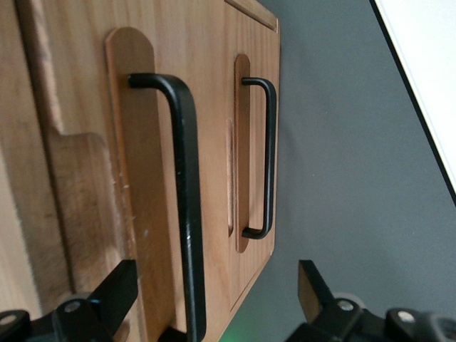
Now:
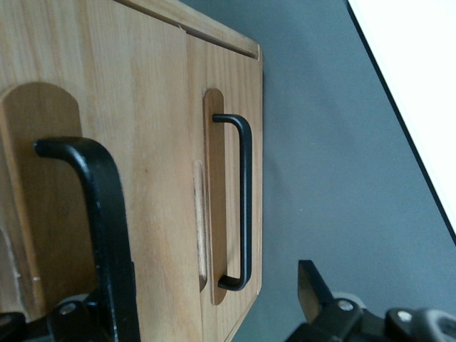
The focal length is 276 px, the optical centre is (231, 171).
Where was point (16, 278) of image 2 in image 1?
[113, 185]
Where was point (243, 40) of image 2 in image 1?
[265, 13]
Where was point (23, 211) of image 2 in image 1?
[120, 130]
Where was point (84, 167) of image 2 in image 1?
[173, 91]
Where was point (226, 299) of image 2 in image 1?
[248, 248]
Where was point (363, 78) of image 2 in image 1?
[375, 49]
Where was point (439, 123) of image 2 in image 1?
[445, 90]
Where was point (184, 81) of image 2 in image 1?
[221, 44]
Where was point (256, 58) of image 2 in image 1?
[275, 30]
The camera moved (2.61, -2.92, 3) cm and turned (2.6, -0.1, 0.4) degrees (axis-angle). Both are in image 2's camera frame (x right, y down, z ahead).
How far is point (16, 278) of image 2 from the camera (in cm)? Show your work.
In image 1: (113, 185)
Lens distortion: small
Without the rotation = (113, 185) rotated by (-2.6, 0.1, -0.4) degrees = (113, 198)
Shift in x = 113 - 16 = 97 px
Pixels from centre = 113 - 231 = -118 px
Depth = (focal length * move right - pixels from centre * move ahead) / shift = (276 * 2.61 - (-118) * 3) / 97 = (720.36 - (-354)) / 97 = 1074.36 / 97 = 11.1 cm
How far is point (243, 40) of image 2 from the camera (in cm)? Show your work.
In image 1: (265, 13)
Lens distortion: small
Without the rotation = (265, 13) rotated by (-2.6, 0.1, -0.4) degrees = (264, 29)
Shift in x = 264 - 243 = 21 px
Pixels from centre = 264 - 231 = 33 px
Depth = (focal length * move right - pixels from centre * move ahead) / shift = (276 * 2.61 - 33 * 3) / 21 = (720.36 - 99) / 21 = 621.36 / 21 = 29.6 cm
